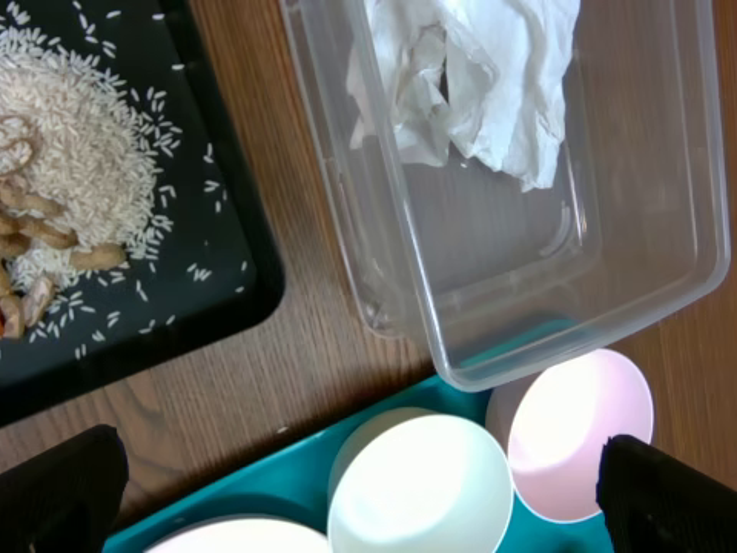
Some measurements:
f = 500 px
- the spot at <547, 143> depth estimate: 27.5 centimetres.
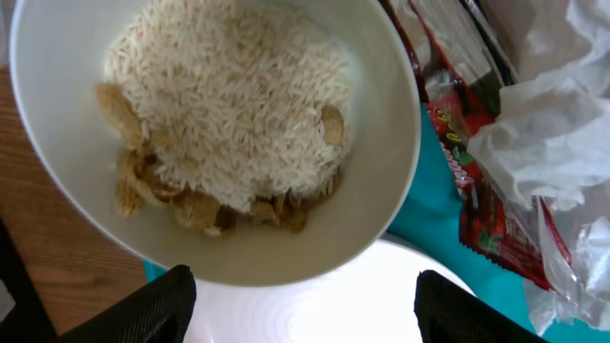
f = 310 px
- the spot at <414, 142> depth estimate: 8.7 centimetres.
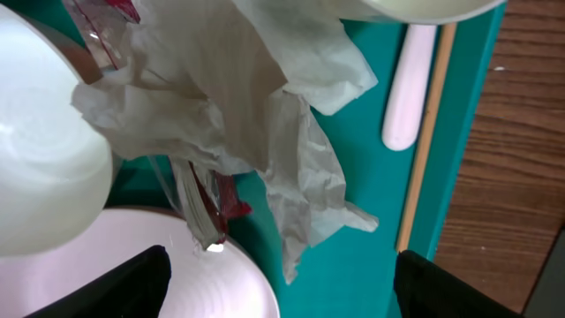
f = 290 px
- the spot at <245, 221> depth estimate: 19.1 centimetres.
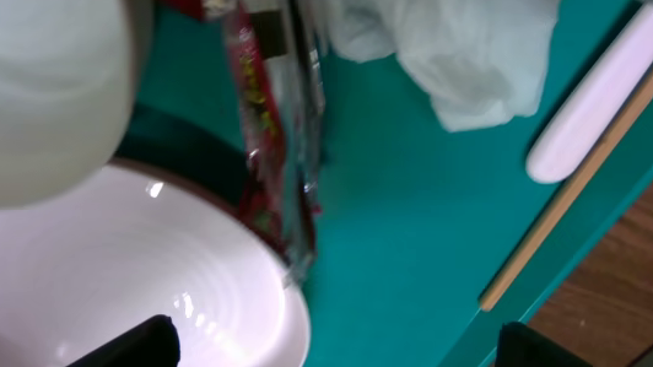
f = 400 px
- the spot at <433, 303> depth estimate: 21.0 centimetres.
